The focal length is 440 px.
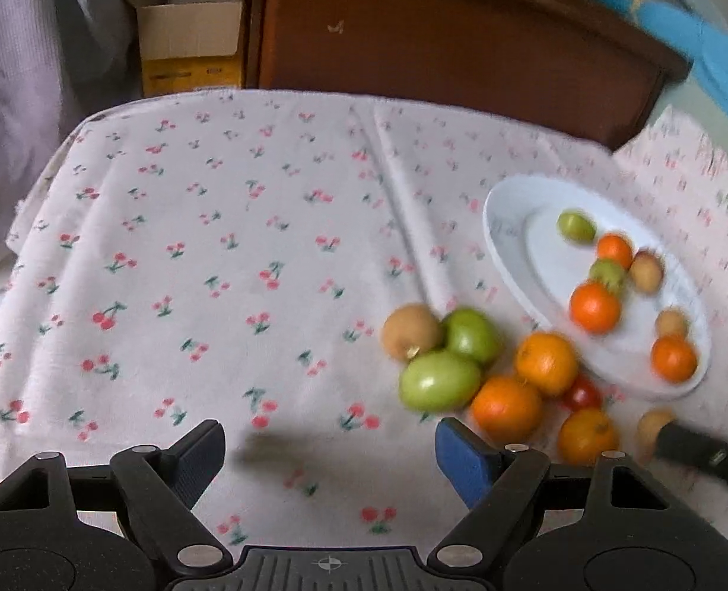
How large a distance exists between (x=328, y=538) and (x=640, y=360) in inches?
8.38

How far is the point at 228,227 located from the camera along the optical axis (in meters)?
0.246

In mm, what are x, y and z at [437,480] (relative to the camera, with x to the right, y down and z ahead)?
(32, 76, 172)

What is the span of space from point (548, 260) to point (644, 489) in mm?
227

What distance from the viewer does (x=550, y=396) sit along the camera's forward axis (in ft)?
0.655

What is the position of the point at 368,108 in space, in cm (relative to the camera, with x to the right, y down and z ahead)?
(0.6, -16.9, 37.5)

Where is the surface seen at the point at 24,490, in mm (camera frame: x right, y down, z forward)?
(-70, 40, 65)

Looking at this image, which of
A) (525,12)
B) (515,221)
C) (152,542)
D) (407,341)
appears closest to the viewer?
(152,542)

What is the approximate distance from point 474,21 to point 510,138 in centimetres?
12.2

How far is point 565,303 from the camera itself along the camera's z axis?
25.7 cm

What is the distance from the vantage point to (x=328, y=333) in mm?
212

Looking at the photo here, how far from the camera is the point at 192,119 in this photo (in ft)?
1.044

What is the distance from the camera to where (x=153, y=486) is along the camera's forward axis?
0.076m

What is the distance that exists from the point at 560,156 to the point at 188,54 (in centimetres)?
42.7

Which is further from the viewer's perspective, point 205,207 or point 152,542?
point 205,207

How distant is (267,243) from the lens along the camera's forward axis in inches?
9.59

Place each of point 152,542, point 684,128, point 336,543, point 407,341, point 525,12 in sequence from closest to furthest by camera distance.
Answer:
point 152,542 < point 336,543 < point 407,341 < point 525,12 < point 684,128

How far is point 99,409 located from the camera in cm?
15.7

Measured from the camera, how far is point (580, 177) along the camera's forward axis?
0.394 meters

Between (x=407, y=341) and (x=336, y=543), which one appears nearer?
(x=336, y=543)

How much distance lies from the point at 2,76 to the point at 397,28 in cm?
41.1

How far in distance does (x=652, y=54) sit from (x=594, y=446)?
1.409 feet

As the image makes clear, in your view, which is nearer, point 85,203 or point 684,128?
point 85,203
